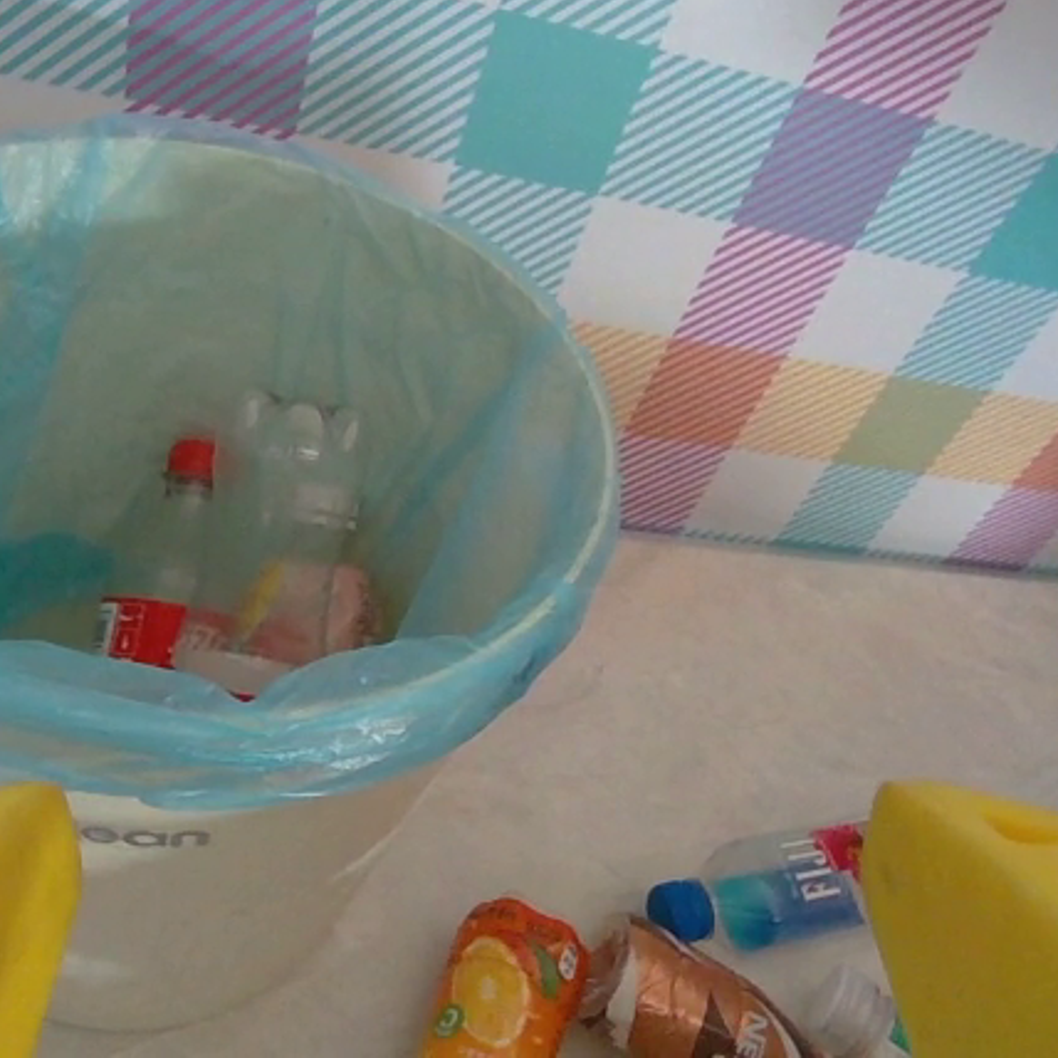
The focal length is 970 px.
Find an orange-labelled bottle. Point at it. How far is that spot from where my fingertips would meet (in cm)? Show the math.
Where the fingertips would meet: at (471, 835), depth ≈ 9.3 cm
Orange-labelled bottle: at (507, 977), depth ≈ 42.7 cm
Forward = object depth - fingertip depth = 42.7 - 9.3 = 33.4 cm
Right of the fingertips ≈ 1.9 cm
Down from the fingertips ≈ 19.0 cm
Total distance = √(forward² + right² + down²) = √(33.4² + 1.9² + 19.0²) = 38.5 cm
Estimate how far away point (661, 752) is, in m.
0.61
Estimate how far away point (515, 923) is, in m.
0.45
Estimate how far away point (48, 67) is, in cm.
47.8
